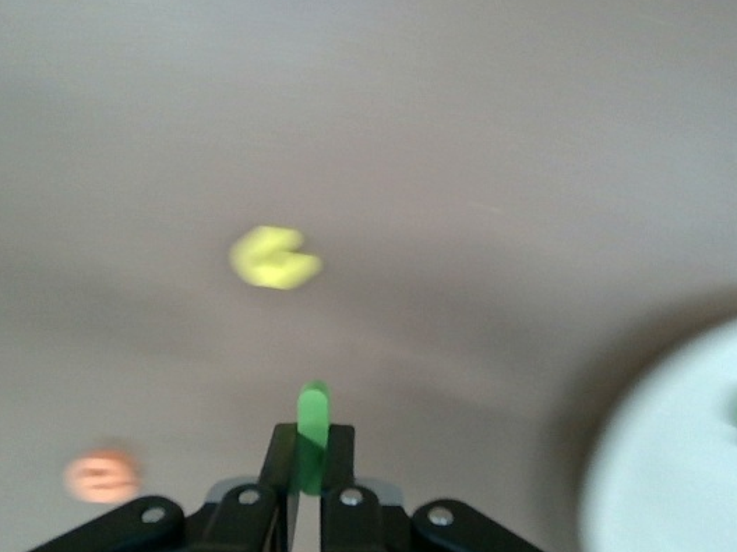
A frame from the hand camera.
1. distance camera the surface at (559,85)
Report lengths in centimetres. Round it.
23 cm
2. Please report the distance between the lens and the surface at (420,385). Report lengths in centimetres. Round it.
26 cm
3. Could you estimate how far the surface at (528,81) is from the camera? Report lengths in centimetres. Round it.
23 cm
